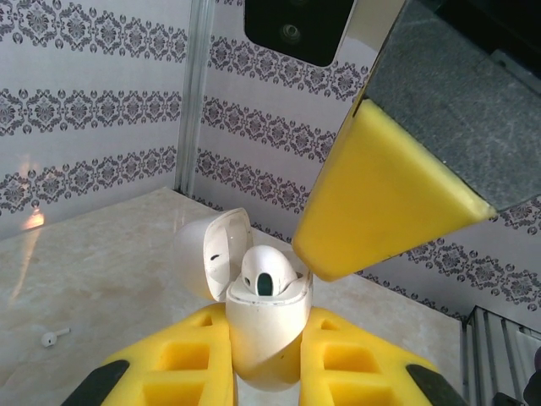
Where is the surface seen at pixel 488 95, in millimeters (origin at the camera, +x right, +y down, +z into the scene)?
(45, -22, 66)

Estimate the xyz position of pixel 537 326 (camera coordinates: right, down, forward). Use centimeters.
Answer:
(48.9, 21.6, 59.1)

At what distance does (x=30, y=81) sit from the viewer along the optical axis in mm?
512

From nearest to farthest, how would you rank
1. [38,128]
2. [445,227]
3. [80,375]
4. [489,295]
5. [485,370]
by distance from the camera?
[445,227], [80,375], [485,370], [38,128], [489,295]

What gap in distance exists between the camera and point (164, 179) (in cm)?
85.4

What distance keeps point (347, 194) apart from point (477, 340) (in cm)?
62.9

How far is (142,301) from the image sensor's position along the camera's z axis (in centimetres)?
48.2

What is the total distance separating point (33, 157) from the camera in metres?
0.557

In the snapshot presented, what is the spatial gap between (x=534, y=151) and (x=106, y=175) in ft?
2.433

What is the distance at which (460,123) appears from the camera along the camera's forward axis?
66 millimetres

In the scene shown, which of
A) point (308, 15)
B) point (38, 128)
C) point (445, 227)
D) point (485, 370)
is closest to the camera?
point (445, 227)

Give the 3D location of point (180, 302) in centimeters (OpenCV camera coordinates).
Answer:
(-12.6, 14.4, 49.5)

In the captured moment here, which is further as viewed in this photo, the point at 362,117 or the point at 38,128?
the point at 38,128

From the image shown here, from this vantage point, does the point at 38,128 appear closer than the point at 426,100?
No

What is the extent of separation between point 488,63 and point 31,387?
0.454 metres

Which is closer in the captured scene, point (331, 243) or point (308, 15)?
point (331, 243)

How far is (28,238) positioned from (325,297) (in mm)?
515

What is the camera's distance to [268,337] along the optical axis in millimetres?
74

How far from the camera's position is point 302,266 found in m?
0.092

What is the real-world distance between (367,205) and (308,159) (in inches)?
26.00

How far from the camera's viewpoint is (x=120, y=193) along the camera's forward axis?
74.5 centimetres

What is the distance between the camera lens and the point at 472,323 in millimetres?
610

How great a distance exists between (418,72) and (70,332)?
0.476m
